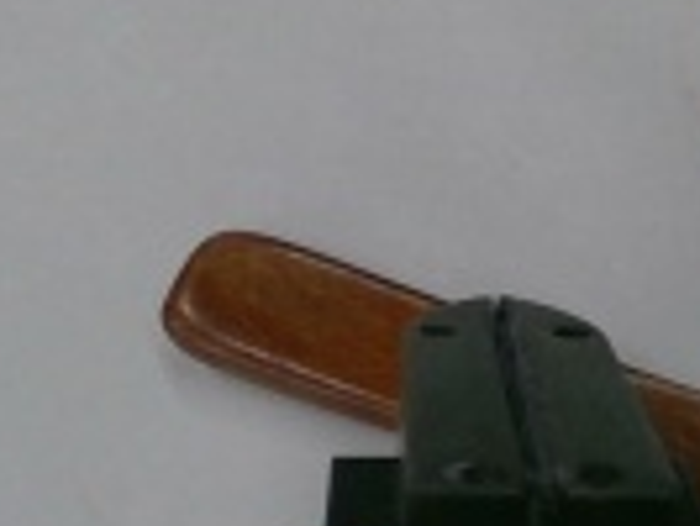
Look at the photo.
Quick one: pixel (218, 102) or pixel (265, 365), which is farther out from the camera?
Pixel (218, 102) is the more distant one.

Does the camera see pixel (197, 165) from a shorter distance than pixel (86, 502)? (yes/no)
No

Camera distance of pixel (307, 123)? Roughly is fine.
The depth is 6 in.

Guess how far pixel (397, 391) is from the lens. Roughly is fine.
Estimated at 4 in.

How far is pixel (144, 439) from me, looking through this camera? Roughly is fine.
5 in, roughly.

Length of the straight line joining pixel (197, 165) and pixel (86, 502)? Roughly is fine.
Straight line: 2 in.

